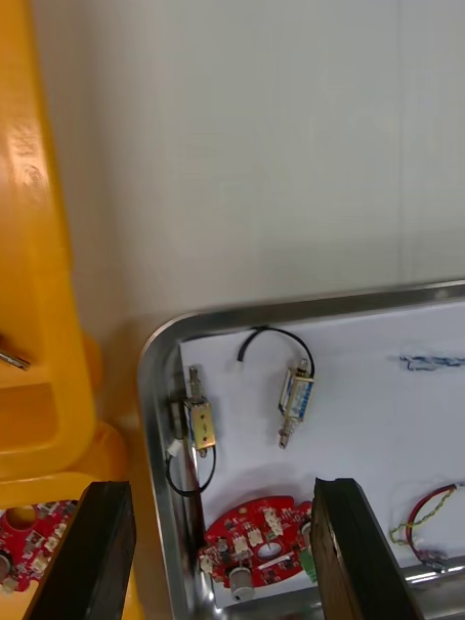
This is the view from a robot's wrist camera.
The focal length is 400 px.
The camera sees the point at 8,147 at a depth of 0.155 m.
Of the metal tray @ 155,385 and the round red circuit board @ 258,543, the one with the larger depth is the round red circuit board.
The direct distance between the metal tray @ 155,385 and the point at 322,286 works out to 0.118 m.
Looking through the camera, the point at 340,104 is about 0.232 m away.
